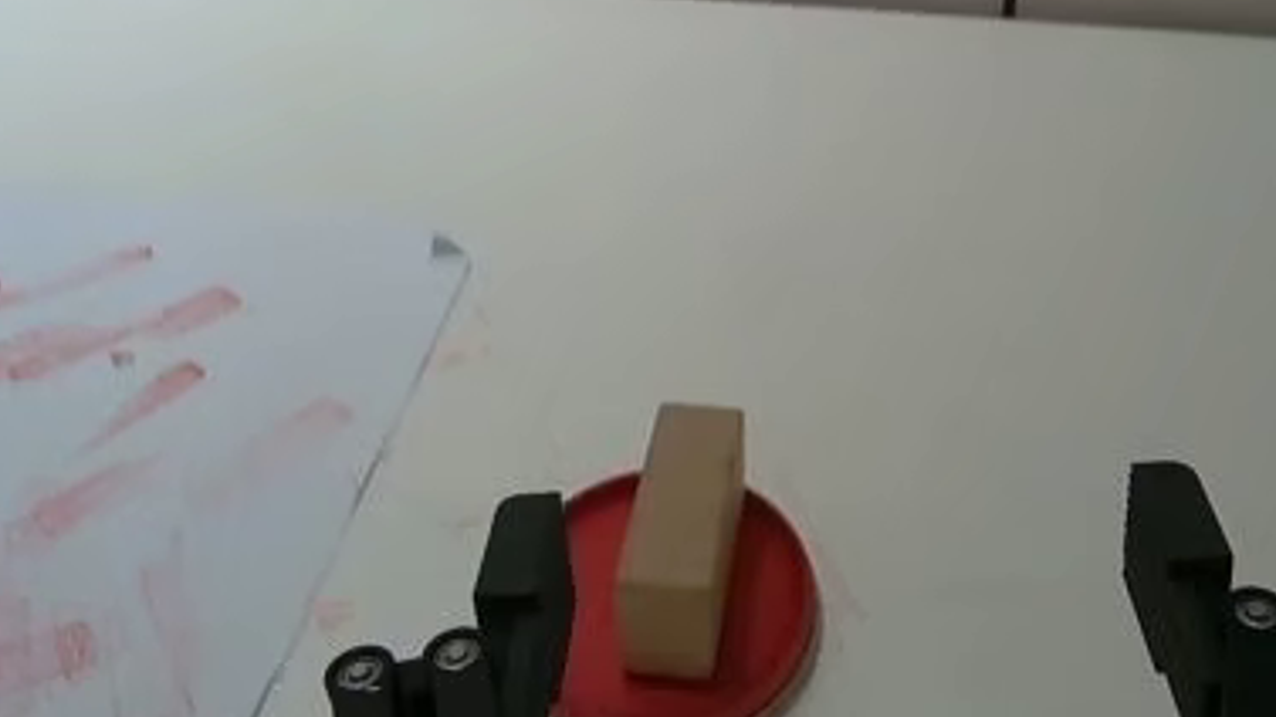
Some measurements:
How wide does the hand have to open to take the stamp?
a: 0.020m
b: 0.084m
c: 0.172m
d: 0.041m
a
Let me know the length of the stamp.
a: 0.030m
b: 0.054m
b
i need the depth for the stamp
a: 0.123m
b: 0.256m
b
